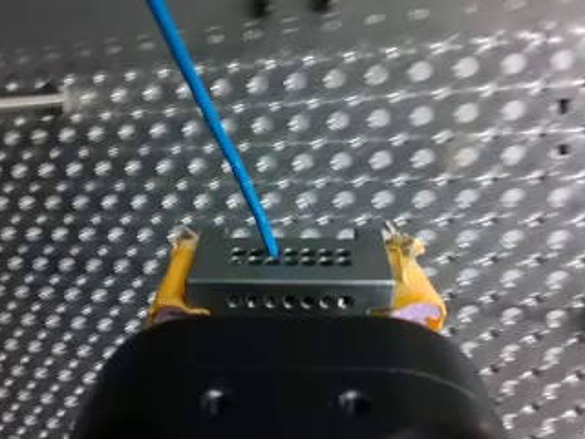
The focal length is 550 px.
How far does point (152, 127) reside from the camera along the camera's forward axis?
1.002ft

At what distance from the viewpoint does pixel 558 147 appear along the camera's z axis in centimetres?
26.2

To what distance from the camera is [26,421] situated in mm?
391

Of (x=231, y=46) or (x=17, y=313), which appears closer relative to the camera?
(x=231, y=46)

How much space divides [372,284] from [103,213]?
0.834 ft

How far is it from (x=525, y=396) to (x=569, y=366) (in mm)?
28

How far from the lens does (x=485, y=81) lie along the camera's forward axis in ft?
0.83

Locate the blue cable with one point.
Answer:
[214,128]

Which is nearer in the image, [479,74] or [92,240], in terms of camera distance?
[479,74]

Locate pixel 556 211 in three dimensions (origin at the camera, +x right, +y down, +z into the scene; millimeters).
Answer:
(129, -4, 270)

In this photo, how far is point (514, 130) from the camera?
25.9cm

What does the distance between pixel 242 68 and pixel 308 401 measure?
0.772 ft

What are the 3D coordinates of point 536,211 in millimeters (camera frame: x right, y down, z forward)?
(120, -4, 272)

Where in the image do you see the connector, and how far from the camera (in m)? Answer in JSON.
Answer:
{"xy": [287, 275], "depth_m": 0.111}

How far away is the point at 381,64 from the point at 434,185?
0.06 metres

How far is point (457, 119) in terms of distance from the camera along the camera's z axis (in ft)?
0.86

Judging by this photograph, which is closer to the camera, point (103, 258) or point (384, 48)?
point (384, 48)

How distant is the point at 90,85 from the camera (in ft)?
1.02

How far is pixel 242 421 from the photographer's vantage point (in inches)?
2.70
